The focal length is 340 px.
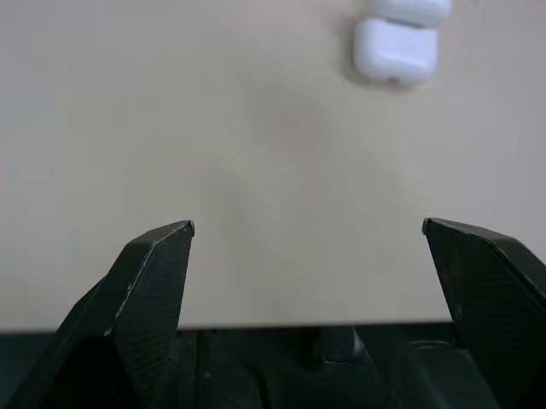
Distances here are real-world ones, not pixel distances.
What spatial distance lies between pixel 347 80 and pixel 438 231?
0.116m

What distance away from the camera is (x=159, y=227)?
95 millimetres

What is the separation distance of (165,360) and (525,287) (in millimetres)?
74

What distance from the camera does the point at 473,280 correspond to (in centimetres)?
7.5

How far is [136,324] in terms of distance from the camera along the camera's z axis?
6.2 cm

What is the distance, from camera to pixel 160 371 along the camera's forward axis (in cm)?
7.0

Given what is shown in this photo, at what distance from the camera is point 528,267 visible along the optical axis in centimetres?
6.5

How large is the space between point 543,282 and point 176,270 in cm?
8.0

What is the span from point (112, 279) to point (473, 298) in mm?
77

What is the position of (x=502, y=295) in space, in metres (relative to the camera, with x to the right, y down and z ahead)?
(0.046, 0.018, 0.067)

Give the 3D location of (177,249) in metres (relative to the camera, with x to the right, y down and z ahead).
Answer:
(-0.024, 0.011, 0.087)

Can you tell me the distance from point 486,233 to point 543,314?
0.075ft

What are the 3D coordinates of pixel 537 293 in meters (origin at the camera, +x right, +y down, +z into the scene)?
(0.048, 0.016, 0.060)

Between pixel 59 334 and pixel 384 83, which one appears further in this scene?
pixel 384 83

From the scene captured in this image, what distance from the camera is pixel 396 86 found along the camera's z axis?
0.182 metres

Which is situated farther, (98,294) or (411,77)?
(411,77)

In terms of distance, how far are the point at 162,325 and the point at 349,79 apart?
0.523ft

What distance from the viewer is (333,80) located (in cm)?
18.1

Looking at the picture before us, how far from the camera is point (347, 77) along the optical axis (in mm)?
183

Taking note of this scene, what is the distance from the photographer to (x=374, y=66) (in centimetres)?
17.5
